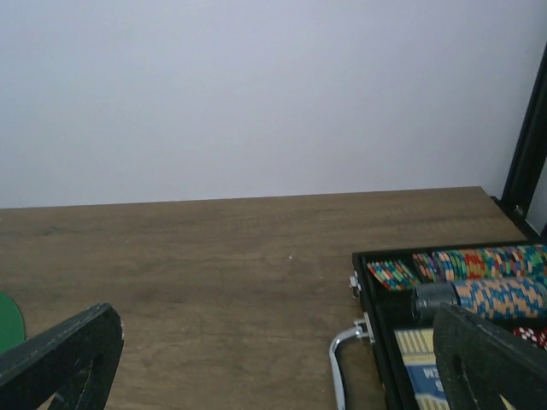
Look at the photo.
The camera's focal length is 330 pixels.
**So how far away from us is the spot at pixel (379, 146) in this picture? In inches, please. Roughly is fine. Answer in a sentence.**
From the viewpoint of this photo, the spot at pixel (379, 146) is 21 inches away.

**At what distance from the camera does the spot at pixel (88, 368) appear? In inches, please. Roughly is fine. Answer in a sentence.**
The distance between the lens and the spot at pixel (88, 368) is 3 inches.

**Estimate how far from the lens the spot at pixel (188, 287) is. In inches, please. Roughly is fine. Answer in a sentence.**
Along the camera's viewing axis, the spot at pixel (188, 287) is 16 inches out.

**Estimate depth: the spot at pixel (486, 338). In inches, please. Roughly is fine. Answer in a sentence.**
The distance from the camera to the spot at pixel (486, 338) is 3 inches.

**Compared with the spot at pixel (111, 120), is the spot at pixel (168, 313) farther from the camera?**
No

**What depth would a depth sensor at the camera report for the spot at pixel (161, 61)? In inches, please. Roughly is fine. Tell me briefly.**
The depth of the spot at pixel (161, 61) is 19 inches.

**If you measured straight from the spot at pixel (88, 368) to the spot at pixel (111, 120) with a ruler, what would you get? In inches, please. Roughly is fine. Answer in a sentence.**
The distance of the spot at pixel (88, 368) from the spot at pixel (111, 120) is about 22 inches.

